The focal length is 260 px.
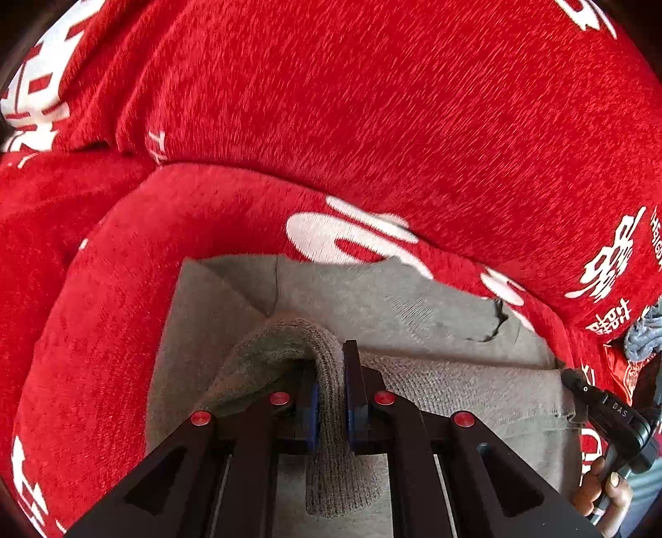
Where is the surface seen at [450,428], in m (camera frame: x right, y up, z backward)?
(0.037, -0.046, -0.065)

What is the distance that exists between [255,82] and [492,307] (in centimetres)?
29.3

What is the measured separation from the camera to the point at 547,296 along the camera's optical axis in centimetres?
29.1

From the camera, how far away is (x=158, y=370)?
0.092m

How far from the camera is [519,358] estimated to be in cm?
20.6

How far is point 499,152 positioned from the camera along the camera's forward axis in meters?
0.140

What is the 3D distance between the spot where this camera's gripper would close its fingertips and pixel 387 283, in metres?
0.076

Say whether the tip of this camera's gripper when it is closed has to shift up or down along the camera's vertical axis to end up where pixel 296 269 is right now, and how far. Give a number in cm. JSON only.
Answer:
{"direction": "up", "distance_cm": 4.3}

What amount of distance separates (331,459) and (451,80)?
0.680 ft

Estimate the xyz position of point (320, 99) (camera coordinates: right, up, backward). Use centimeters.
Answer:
(-0.8, 12.0, -13.5)

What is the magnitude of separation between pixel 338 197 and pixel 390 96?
0.112 metres

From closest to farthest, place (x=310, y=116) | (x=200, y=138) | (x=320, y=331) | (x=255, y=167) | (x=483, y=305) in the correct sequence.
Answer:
(x=320, y=331), (x=310, y=116), (x=200, y=138), (x=255, y=167), (x=483, y=305)

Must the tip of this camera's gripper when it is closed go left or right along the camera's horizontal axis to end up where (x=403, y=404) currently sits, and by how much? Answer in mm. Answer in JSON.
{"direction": "right", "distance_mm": 23}

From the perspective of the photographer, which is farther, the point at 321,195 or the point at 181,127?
the point at 321,195

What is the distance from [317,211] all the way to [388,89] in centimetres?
12.0

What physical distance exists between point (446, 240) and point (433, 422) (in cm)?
20.4

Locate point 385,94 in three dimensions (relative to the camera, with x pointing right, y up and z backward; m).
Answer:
(0.033, 0.118, -0.127)

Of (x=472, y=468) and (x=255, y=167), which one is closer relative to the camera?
(x=472, y=468)

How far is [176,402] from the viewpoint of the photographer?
0.289 ft

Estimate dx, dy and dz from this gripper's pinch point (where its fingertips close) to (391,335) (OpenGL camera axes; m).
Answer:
(0.039, 0.000, -0.033)

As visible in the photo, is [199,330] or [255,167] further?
[255,167]

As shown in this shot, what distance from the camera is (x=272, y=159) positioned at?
0.189m

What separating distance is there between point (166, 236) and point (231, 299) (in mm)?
86

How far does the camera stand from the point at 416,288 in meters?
0.197

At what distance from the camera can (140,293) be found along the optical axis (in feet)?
0.409

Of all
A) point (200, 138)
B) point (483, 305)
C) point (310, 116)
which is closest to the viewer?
point (310, 116)

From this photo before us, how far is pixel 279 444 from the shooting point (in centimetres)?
6.4
